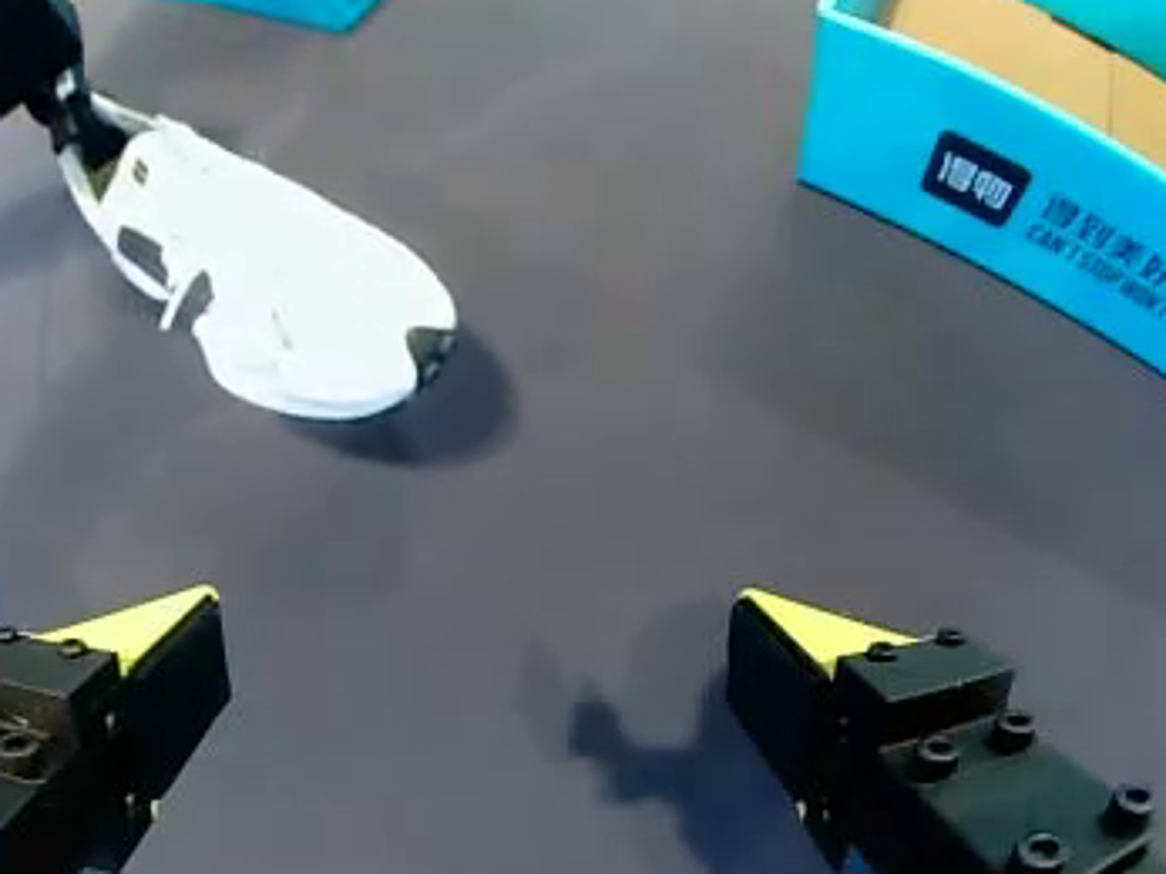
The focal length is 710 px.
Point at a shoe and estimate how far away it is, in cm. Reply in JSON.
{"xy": [317, 317], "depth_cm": 31.8}
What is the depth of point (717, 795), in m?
0.29
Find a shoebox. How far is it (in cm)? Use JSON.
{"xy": [1056, 92], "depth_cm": 37.5}
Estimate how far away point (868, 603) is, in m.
0.31
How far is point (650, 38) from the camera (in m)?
0.49
